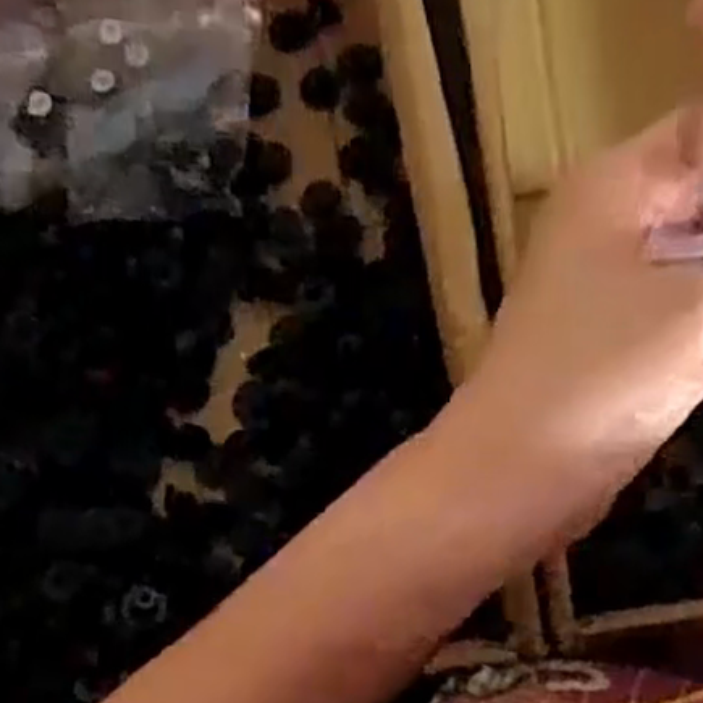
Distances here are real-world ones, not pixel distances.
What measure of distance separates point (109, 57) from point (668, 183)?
0.291 m

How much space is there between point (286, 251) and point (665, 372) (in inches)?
10.15

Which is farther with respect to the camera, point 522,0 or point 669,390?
point 522,0

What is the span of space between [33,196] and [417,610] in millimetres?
292

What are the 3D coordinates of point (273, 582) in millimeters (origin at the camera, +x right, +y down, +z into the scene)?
(-21, 62, 302)

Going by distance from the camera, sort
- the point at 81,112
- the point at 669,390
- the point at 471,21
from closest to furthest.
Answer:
the point at 669,390 → the point at 471,21 → the point at 81,112

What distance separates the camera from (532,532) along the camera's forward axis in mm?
279

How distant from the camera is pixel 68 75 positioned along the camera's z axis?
50.2cm

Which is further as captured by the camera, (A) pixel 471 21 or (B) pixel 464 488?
(A) pixel 471 21

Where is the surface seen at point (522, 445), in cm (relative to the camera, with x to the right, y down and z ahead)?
(4.1, 2.3, 27.9)

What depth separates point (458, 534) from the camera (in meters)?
0.280

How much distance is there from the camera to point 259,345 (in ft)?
1.624

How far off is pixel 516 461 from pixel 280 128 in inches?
10.71

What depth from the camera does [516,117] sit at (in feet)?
1.658

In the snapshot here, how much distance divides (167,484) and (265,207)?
0.127m

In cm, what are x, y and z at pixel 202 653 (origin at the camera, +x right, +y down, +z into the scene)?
(-4.0, 8.2, 30.6)

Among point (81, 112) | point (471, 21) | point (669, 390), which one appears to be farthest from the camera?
point (81, 112)

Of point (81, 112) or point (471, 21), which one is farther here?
point (81, 112)

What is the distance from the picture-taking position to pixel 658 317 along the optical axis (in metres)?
0.271

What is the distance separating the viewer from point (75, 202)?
19.42 inches

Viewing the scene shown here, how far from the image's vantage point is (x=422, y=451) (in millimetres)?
298

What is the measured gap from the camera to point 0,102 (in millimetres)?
501

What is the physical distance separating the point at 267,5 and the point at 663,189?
0.872ft
